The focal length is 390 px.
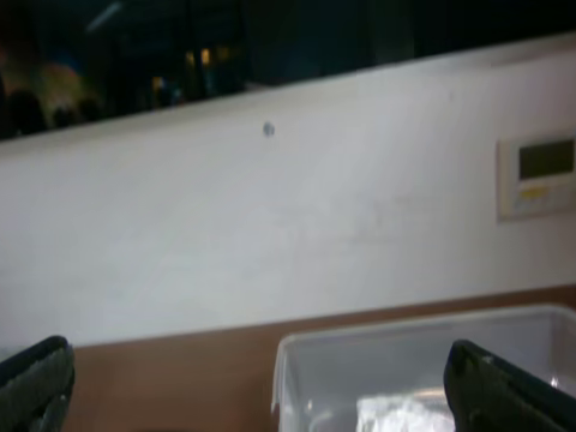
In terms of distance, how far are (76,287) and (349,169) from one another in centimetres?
52.0

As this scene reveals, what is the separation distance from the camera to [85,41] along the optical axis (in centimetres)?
59.0

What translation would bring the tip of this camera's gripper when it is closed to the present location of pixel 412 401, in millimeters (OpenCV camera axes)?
(147, 175, 356)

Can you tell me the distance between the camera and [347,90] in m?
0.59

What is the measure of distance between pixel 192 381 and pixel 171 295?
16.4 centimetres

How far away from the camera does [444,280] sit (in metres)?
0.68

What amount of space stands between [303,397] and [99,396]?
0.32 meters

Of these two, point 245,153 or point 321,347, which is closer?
point 321,347

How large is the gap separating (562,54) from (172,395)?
2.442 ft

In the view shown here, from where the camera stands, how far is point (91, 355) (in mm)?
673

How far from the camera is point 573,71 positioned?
0.59m

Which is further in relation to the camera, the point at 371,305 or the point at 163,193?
the point at 371,305

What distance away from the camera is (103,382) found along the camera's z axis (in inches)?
23.43

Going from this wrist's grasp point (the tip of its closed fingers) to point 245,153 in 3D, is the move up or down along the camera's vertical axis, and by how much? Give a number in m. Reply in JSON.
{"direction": "up", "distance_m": 0.134}

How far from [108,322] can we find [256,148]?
41.8 centimetres

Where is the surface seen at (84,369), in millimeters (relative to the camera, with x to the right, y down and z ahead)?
(-347, 261, 635)

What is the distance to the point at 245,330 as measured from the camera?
2.250 ft

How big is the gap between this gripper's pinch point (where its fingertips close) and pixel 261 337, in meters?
0.59

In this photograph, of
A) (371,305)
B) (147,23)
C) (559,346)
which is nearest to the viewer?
(559,346)

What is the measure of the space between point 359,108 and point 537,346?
1.253 ft

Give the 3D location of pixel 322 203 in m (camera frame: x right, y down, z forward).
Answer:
(0.054, -0.021, 0.639)

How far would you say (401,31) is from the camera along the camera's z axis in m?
0.59

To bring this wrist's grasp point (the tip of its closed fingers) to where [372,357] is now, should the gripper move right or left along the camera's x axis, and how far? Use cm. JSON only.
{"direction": "right", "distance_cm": 10.6}

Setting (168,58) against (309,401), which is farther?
(168,58)

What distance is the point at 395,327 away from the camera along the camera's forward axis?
1.491 ft

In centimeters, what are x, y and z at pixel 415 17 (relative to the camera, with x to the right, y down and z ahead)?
(18.9, -29.5, 59.0)

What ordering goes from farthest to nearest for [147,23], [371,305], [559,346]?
[371,305] → [147,23] → [559,346]
